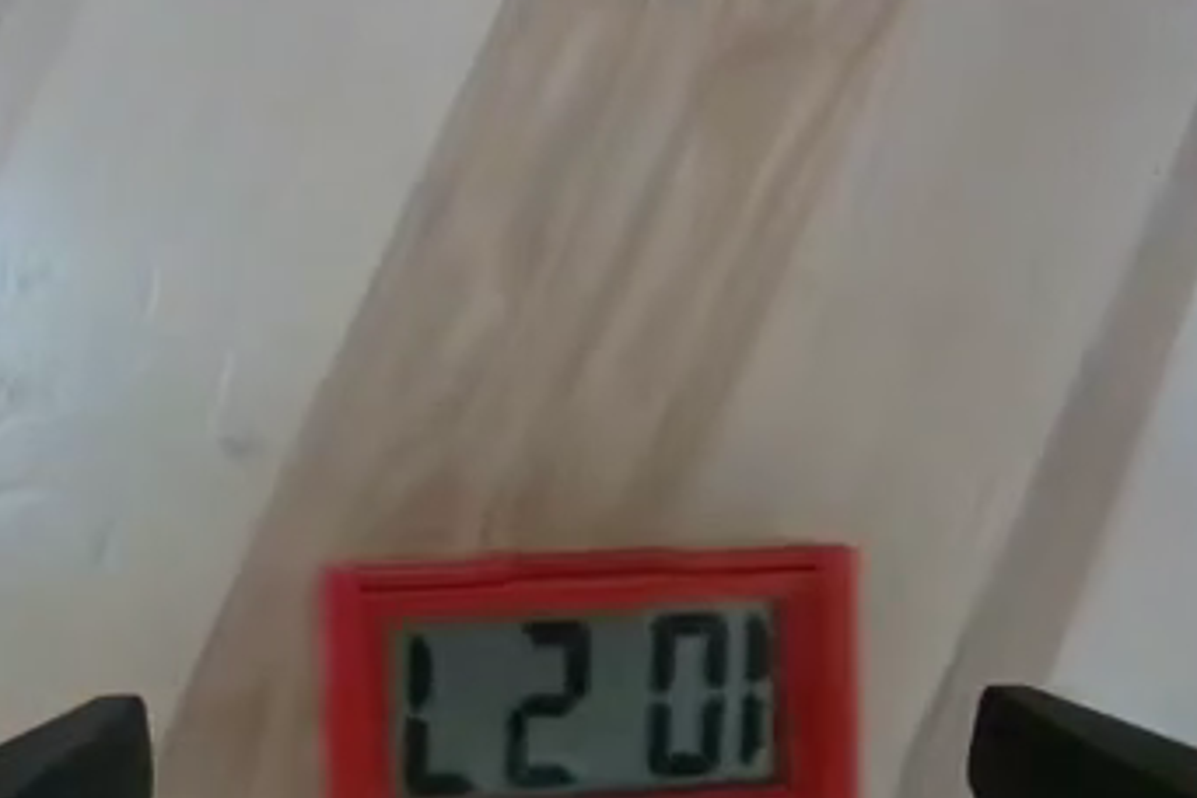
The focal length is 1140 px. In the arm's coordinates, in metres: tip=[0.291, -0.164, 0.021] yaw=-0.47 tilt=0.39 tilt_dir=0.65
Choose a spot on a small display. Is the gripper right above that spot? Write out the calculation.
Small display: at (547, 705)
Spot straight below the gripper: (527, 710)
Offset right in the picture ≈ 0.003 m
Offset up in the picture ≈ 0.001 m
Picture right, in the arm's axes = (cos(yaw), sin(yaw)) = (cos(-0.47), sin(-0.47)) = (0.892, -0.453)
Picture up, in the arm's axes = (-sin(yaw), cos(yaw)) = (0.453, 0.892)
Move = offset right × picture right + offset up × picture up = 0.003 × (0.892, -0.453) + 0.001 × (0.453, 0.892) = (0.003, 0.000) m
Goal = tip + move = (0.291, -0.164) + (0.003, 0.000) = (0.294, -0.164) m
Length of the move = √(0.003² + 0.000²) = 0.003 m
Lined up (within 0.02 m)? 0.003 < 0.02, so yes
